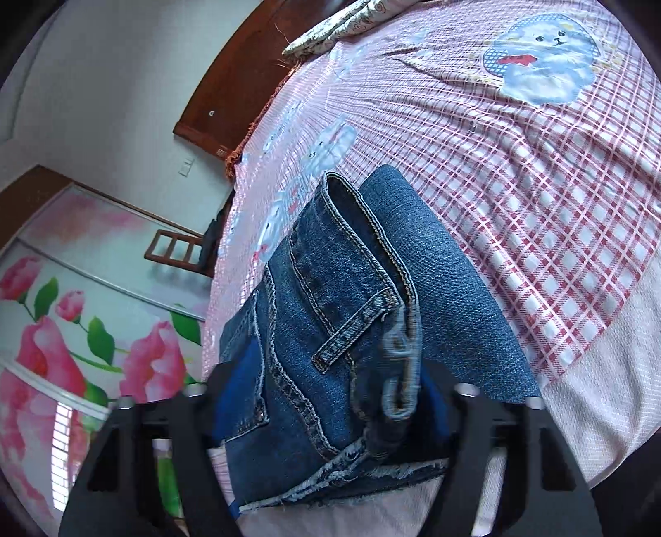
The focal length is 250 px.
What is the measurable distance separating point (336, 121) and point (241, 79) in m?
1.560

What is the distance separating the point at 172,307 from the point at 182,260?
32.0 cm

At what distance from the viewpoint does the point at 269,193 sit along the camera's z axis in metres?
0.544

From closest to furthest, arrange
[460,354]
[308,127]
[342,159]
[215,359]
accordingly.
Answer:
[460,354], [342,159], [215,359], [308,127]

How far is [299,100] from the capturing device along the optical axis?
79.9 cm

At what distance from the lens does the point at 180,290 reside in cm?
156.0

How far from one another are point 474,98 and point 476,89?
0.012 meters

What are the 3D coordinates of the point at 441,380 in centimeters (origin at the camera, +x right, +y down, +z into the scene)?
(3.7, 3.4, 7.4)

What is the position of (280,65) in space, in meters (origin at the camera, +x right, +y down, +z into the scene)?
(-0.341, -1.432, 1.259)

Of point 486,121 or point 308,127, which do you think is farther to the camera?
point 308,127

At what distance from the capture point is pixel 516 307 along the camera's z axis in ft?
0.308

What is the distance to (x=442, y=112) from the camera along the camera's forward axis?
17.2 centimetres

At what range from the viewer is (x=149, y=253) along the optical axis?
1312 mm

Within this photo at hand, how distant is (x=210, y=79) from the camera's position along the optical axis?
125.4 cm

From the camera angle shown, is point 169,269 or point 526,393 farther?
point 169,269

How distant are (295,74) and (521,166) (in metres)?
1.364

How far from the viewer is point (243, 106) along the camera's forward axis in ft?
4.594

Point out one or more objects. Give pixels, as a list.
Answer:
- jeans (350, 310)
